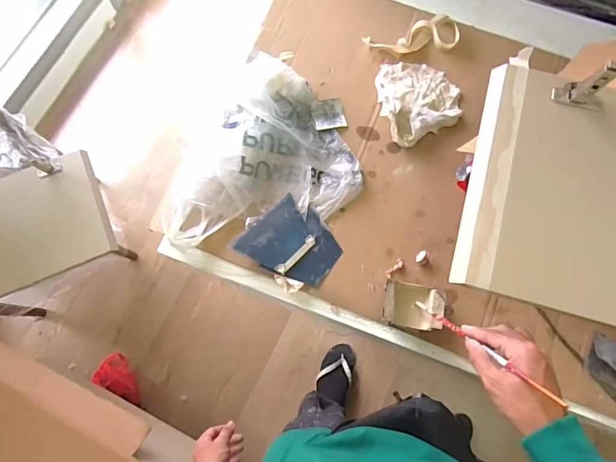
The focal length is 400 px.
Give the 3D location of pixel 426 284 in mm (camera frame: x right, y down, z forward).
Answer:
(202, 91, 679)

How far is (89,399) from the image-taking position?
0.904m

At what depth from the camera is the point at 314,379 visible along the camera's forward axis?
1.364 meters

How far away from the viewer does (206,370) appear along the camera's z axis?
139.6 cm

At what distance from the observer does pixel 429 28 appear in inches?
31.08

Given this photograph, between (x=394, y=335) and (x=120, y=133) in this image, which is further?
(x=120, y=133)

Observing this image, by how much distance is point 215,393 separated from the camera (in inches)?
54.02

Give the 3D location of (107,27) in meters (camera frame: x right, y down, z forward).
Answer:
(-0.886, -0.899, 1.766)

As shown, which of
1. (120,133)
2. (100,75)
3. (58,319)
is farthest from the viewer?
(120,133)

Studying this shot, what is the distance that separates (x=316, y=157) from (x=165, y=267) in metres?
0.949

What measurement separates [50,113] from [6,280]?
2.633ft

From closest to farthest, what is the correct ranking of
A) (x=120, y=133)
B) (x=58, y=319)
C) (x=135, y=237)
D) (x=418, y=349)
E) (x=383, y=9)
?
(x=418, y=349) < (x=383, y=9) < (x=58, y=319) < (x=135, y=237) < (x=120, y=133)

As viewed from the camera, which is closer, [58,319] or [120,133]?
[58,319]

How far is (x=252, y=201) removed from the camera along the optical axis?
71.0cm

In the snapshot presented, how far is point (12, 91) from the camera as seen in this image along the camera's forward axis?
1.476 m

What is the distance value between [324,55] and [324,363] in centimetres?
100.1

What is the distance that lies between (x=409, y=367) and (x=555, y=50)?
100.4cm

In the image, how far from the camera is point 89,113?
1832mm

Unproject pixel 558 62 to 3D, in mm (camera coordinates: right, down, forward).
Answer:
(486, -326, 776)

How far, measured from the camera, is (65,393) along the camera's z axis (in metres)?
0.899

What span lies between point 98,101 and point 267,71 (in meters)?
1.484

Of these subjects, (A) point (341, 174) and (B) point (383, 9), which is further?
(B) point (383, 9)

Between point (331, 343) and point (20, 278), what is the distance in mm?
981
